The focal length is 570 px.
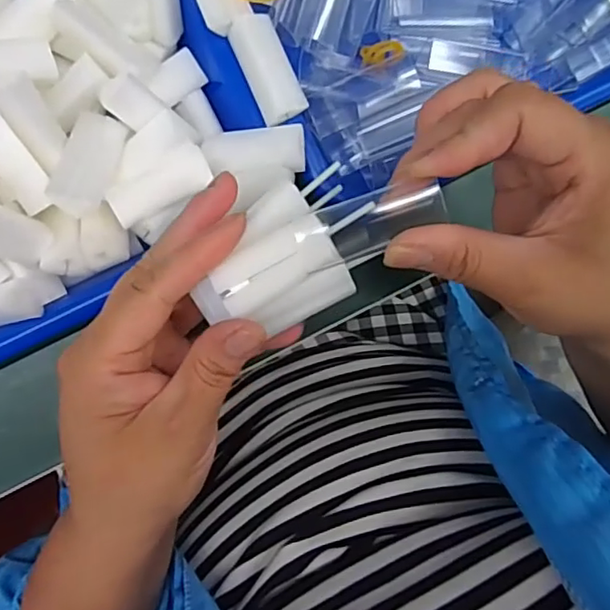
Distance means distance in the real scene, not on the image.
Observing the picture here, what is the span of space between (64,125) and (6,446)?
0.15 metres

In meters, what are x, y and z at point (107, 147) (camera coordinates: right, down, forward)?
(-0.085, -0.068, 0.245)

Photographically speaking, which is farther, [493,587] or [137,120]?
[137,120]

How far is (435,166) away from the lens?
0.633ft

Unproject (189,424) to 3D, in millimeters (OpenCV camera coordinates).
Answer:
(-41, 43, 204)

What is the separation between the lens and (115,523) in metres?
0.21

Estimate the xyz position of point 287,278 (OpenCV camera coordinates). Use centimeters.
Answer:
(-0.6, -1.0, 20.8)

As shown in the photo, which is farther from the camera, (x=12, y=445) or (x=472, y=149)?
(x=12, y=445)

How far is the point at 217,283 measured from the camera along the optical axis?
0.21 metres

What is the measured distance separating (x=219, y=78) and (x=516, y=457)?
223 mm

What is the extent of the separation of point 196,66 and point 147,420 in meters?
0.17

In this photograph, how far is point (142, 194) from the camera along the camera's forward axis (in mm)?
244

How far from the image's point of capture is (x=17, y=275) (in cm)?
24.3

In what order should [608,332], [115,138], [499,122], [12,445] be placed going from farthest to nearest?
[12,445] > [115,138] > [608,332] > [499,122]

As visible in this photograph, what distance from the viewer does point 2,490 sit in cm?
27.3

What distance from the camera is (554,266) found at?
0.20 meters

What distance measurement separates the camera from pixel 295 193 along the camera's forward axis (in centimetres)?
21.5

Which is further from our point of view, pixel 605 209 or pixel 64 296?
pixel 64 296

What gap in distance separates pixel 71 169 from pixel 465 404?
229 mm

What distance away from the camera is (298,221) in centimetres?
20.4

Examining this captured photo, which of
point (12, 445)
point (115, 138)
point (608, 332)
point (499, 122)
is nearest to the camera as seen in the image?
point (499, 122)

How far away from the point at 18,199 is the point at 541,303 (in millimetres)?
213

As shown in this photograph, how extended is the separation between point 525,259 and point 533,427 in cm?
11.0
